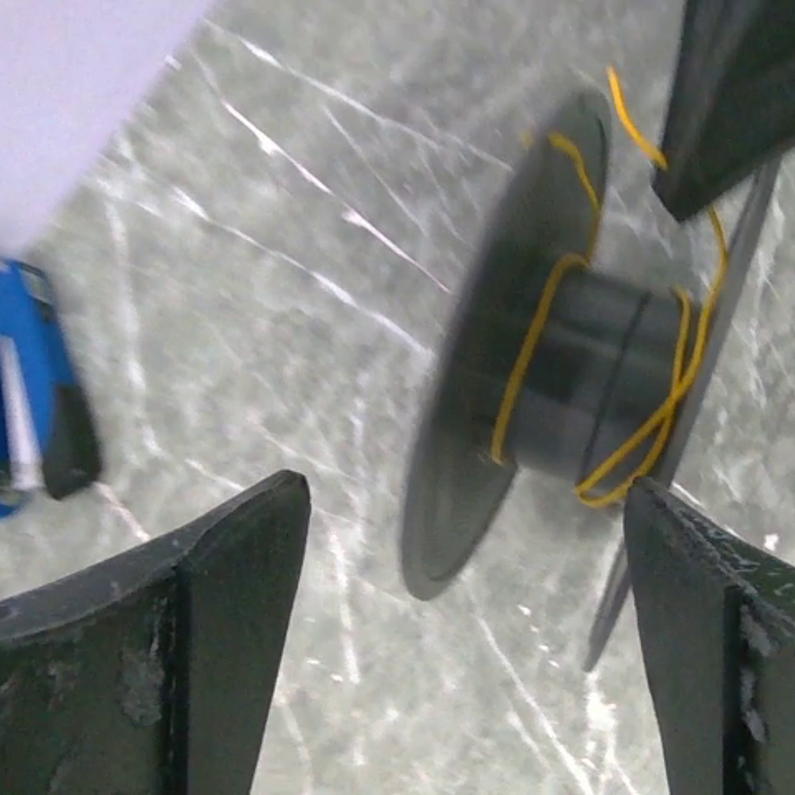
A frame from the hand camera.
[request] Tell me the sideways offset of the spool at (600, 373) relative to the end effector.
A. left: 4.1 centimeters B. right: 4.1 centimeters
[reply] B
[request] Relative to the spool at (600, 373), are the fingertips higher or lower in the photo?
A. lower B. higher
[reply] A
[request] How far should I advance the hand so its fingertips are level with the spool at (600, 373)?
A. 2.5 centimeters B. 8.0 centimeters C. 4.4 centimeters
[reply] B
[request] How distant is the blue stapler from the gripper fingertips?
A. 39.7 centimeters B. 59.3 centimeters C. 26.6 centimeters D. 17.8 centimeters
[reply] A
